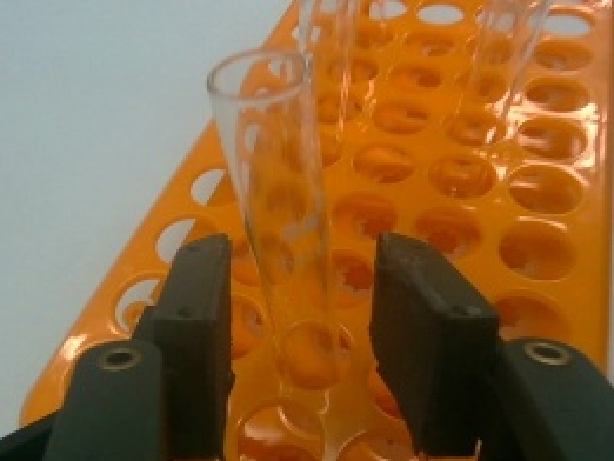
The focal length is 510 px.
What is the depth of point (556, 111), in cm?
16.0
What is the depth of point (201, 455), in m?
0.079
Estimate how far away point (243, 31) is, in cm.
30.0
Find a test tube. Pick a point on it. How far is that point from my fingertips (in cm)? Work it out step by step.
Where the fingertips would meet: pixel (305, 311), depth ≈ 11.2 cm
Test tube: pixel (514, 50), depth ≈ 18.1 cm
Ahead = object depth − fingertip depth = 18.1 − 11.2 = 6.9 cm
Right of the fingertips ≈ 8.0 cm
Down from the fingertips ≈ -8.9 cm
Straight-line distance = √(ahead² + right² + down²) = √(6.9² + 8.0² + (-8.9)²) = 13.8 cm
